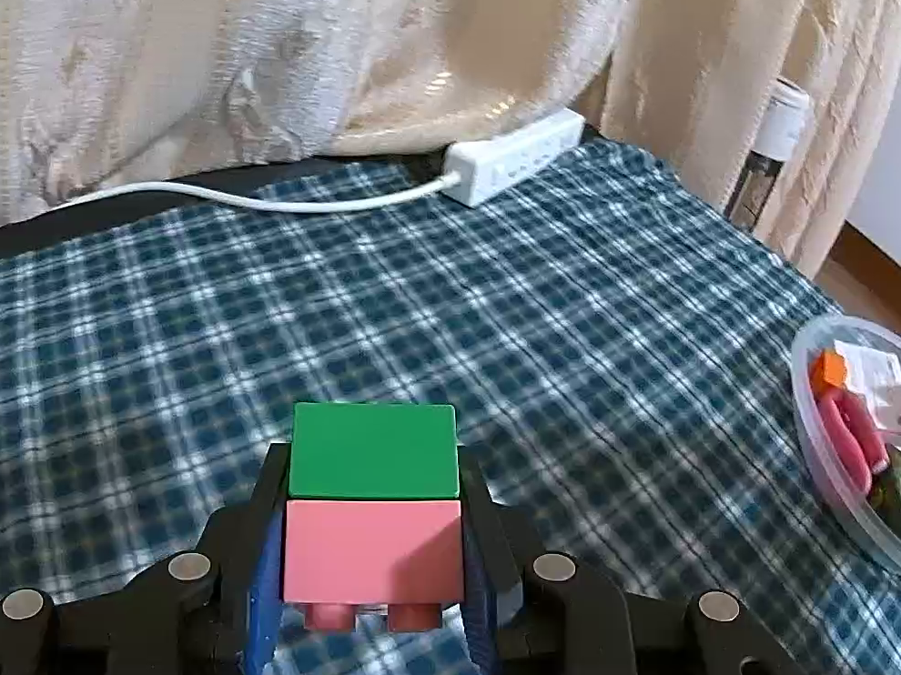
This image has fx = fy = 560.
Operator: If a plate must go to the left of both the pink brick at pixel x=348, y=553 and the white power strip at pixel x=490, y=166 in the image, which one must it go beside, the pink brick at pixel x=348, y=553 or the white power strip at pixel x=490, y=166?
Robot: the pink brick
Operator: Sorting the pink brick at pixel x=348, y=553 and the green block at pixel x=348, y=450 by pixel row counted from the top, largest first, which ends up first in the list: the green block at pixel x=348, y=450 or the pink brick at pixel x=348, y=553?
Robot: the pink brick
Operator: In a coordinate system for this image where y increases upward, would the white power strip at pixel x=490, y=166 get a lower y value than the green block at pixel x=348, y=450?
Robot: no
Operator: Of the white power strip at pixel x=490, y=166 and the pink brick at pixel x=348, y=553, is the pink brick at pixel x=348, y=553 the one that isn't nearer the camera?
Robot: no
Operator: If a crop box centered on the pink brick at pixel x=348, y=553 were slid until it was centered on the white power strip at pixel x=490, y=166, would it slide right or left?
Robot: right
